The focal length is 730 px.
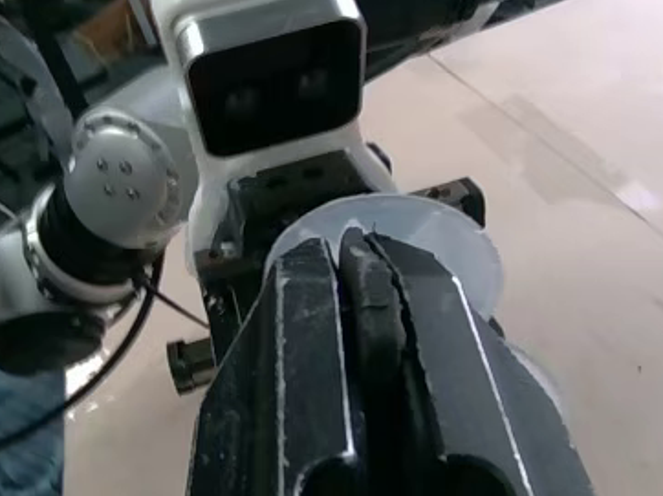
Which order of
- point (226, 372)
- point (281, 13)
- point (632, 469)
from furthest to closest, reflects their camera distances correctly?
point (632, 469) > point (281, 13) > point (226, 372)

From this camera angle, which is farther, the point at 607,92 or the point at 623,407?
the point at 607,92

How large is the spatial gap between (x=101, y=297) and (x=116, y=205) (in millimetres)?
72

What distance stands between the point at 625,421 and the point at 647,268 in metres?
0.105

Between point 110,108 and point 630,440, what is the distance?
0.889ft

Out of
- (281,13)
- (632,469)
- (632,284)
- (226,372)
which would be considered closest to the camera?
(226,372)

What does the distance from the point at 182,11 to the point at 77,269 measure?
20.4cm

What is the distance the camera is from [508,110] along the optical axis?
582 millimetres

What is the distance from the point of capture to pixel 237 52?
0.153 m

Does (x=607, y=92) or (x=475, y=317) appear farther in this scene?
(x=607, y=92)

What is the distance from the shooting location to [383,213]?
6.22 inches

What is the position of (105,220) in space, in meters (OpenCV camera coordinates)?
(-0.097, -0.012, 0.300)

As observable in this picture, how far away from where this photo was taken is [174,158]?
0.913 ft

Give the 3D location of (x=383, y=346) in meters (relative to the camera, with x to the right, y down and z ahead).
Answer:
(0.005, 0.009, 0.070)

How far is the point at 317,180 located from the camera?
198 millimetres

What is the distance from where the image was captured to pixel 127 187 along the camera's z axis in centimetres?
28.6

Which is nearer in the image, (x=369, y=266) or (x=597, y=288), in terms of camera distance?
(x=369, y=266)

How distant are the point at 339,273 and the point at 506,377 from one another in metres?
0.024

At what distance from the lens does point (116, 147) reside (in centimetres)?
27.8

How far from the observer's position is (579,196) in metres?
0.478

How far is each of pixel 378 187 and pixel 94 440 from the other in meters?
0.290

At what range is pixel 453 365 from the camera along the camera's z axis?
0.068m

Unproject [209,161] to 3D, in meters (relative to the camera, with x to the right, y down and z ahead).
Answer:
(-0.033, -0.023, 0.189)
